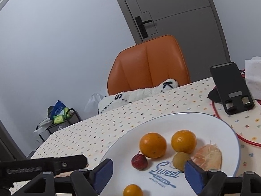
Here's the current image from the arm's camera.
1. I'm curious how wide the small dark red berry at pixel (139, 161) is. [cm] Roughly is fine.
roughly 3 cm
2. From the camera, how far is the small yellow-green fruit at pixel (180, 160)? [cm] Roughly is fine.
About 22 cm from the camera.
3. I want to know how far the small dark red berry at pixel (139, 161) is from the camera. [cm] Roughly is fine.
Roughly 25 cm from the viewpoint.
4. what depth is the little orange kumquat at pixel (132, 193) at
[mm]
The depth is 204 mm.
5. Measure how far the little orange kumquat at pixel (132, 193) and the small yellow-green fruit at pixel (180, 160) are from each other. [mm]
Around 76 mm, point to point.
